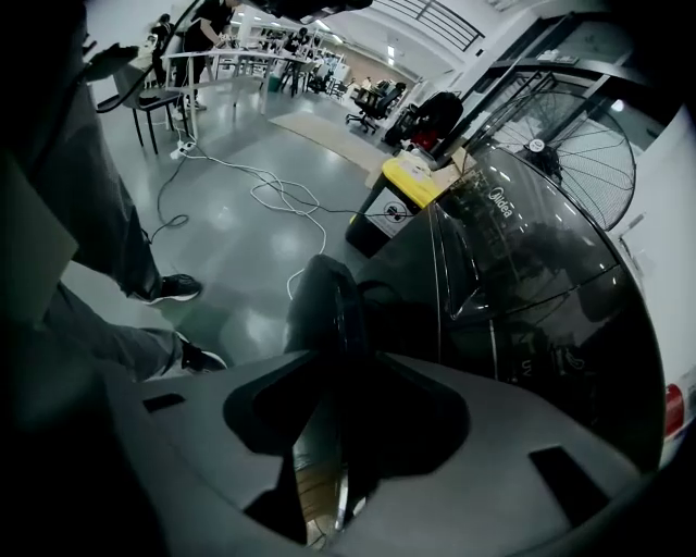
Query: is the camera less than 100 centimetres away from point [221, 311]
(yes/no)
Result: yes
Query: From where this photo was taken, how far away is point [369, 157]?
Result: 203.1 centimetres
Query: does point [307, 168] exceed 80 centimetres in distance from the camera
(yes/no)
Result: yes
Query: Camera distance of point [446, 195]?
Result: 20.9 centimetres
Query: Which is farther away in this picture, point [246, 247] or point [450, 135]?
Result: point [450, 135]
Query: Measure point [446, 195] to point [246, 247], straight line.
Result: 92.2 centimetres
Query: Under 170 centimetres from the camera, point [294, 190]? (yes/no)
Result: yes
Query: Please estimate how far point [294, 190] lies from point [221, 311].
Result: 95.4 centimetres
